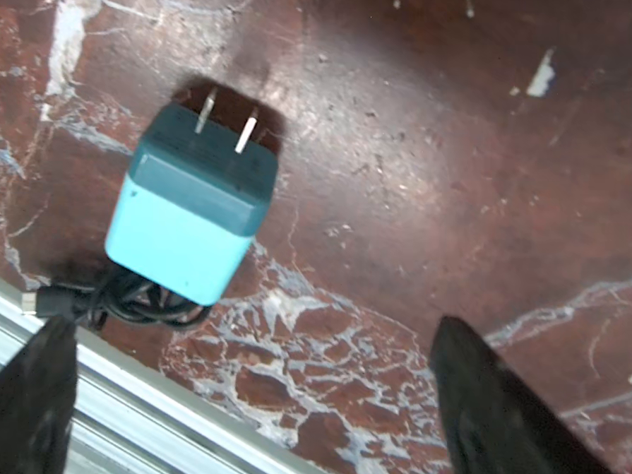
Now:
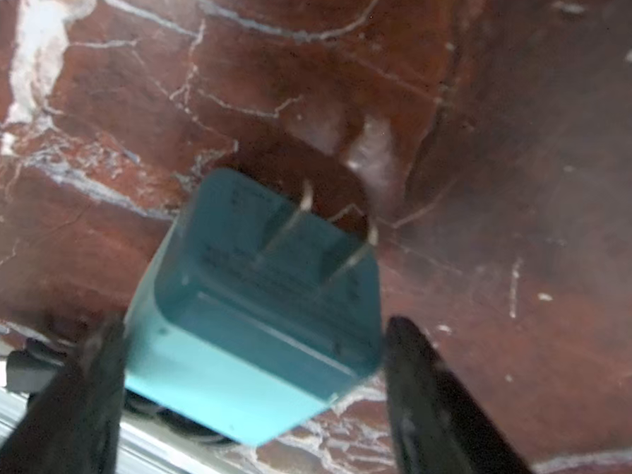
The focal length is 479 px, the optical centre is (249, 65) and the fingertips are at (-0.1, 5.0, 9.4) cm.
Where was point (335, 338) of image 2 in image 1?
[237, 183]
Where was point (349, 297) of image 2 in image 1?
[251, 168]
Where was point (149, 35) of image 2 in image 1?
[131, 23]
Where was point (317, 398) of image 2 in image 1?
[233, 232]
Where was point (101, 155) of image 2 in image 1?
[105, 112]
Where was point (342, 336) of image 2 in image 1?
[242, 182]
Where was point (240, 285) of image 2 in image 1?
[177, 153]
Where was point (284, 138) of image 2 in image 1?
[215, 82]
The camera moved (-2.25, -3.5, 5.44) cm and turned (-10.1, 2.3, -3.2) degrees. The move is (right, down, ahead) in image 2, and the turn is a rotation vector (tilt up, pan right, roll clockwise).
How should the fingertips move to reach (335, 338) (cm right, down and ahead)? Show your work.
In image 1: (237, 183)
Lens distortion: small
With the camera's turn undone = (237, 183) rotated by (10.1, -2.3, 3.2) degrees = (214, 95)
Shift in y = 95 - 338 = -243 px
Pixels from centre = 95 - 65 = 30 px
Depth = (focal length · move down - pixels from centre · move ahead) / shift = (479 · (-3.5) - 30 · 5.44) / (-243) = (-1676.5 - 163.2) / (-243) = -1839.7 / (-243) = 7.6 cm
Right of the camera ≈ 1.4 cm
Down from the camera ≈ 4.1 cm
Offset = (right, down, depth) - fingertips = (1.4, 4.1, 7.6) - (-0.1, 5.0, 9.4) = (1.5, -0.9, -1.8) cm
Would the fingertips close on that exact spot? maybe
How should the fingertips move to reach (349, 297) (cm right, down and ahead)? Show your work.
In image 1: (251, 168)
Lens distortion: small
With the camera's turn undone = (251, 168) rotated by (10.1, -2.3, 3.2) degrees = (229, 82)
Shift in y = 82 - 297 = -215 px
Pixels from centre = 82 - 65 = 17 px
Depth = (focal length · move down - pixels from centre · move ahead) / shift = (479 · (-3.5) - 17 · 5.44) / (-215) = (-1676.5 - 92.48) / (-215) = -1768.98 / (-215) = 8.2 cm
Right of the camera ≈ 1.7 cm
Down from the camera ≈ 3.7 cm
Offset = (right, down, depth) - fingertips = (1.7, 3.7, 8.2) - (-0.1, 5.0, 9.4) = (1.8, -1.3, -1.2) cm
Would the fingertips close on that exact spot? maybe
